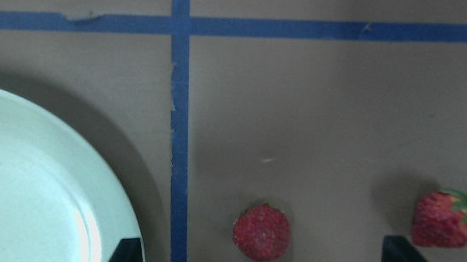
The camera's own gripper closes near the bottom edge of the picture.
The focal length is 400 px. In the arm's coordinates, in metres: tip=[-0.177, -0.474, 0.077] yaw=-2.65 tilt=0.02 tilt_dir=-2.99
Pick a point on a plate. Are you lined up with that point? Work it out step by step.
Plate: pixel (42, 214)
Spot straight below the gripper: (252, 192)
Gap right in the image ~ -0.120 m
Gap up in the image ~ -0.010 m
Image right, in the arm's axes = (cos(yaw), sin(yaw)) = (cos(-2.65), sin(-2.65)) = (-0.882, -0.472)
Image up, in the arm's axes = (-sin(yaw), cos(yaw)) = (0.472, -0.882)
Move = gap right * image right + gap up * image up = -0.120 * (-0.882, -0.472) + (-0.010) * (0.472, -0.882) = (0.101, 0.065) m
Target = tip + move = (-0.177, -0.474) + (0.101, 0.065) = (-0.076, -0.409) m
Length of the move = sqrt(0.101**2 + 0.065**2) = 0.120 m
Lined up (within 0.02 m)? 0.120 >= 0.02, so no
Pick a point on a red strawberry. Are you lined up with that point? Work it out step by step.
Red strawberry: pixel (262, 228)
Spot straight below the gripper: (252, 192)
Gap right in the image ~ 0.004 m
Gap up in the image ~ -0.011 m
Image right, in the arm's axes = (cos(yaw), sin(yaw)) = (cos(-2.65), sin(-2.65)) = (-0.882, -0.472)
Image up, in the arm's axes = (-sin(yaw), cos(yaw)) = (0.472, -0.882)
Move = gap right * image right + gap up * image up = 0.004 * (-0.882, -0.472) + (-0.011) * (0.472, -0.882) = (-0.009, 0.008) m
Target = tip + move = (-0.177, -0.474) + (-0.009, 0.008) = (-0.186, -0.466) m
Length of the move = sqrt((-0.009)**2 + 0.008**2) = 0.012 m
Lined up (within 0.02 m)? 0.012 < 0.02, so yes
